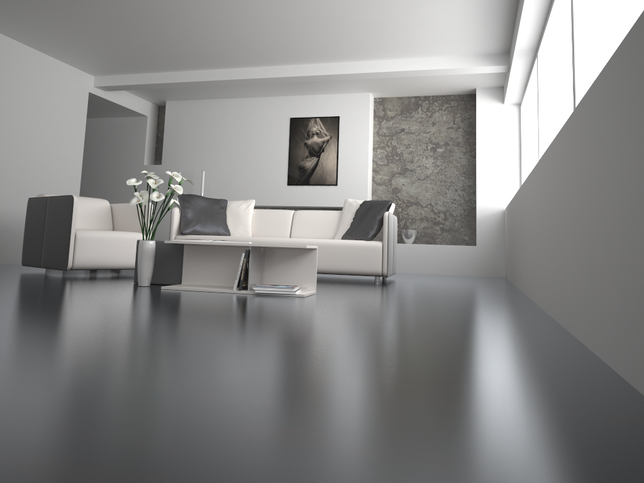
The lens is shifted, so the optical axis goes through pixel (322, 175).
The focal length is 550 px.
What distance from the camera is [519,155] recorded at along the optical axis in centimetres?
721

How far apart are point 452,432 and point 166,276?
3291mm

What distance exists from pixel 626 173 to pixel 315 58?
5.34m

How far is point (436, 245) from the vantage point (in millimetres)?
7335

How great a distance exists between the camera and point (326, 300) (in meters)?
3.25

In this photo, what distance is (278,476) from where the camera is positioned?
75 centimetres

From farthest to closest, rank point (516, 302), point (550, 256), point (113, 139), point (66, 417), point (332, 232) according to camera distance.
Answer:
point (113, 139), point (332, 232), point (516, 302), point (550, 256), point (66, 417)

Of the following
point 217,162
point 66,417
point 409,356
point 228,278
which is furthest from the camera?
point 217,162

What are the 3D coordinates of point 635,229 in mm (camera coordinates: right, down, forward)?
(751, 130, 1327)

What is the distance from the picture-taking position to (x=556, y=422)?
3.40ft

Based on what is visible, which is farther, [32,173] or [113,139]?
[113,139]

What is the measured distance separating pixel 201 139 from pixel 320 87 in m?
2.09

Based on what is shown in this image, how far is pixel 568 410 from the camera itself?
1.12 m

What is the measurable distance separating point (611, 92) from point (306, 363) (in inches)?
44.5

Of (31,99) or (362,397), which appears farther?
(31,99)

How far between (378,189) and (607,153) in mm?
6316

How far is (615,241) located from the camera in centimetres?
152

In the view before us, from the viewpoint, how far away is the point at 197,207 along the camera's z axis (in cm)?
585

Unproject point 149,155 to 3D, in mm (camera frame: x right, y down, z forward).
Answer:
(-2742, -309, 8829)

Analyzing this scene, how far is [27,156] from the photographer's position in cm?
642

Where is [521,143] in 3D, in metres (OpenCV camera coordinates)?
(2.59, -0.41, 7.21)

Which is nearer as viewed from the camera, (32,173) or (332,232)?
(332,232)

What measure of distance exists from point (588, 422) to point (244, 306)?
1962mm
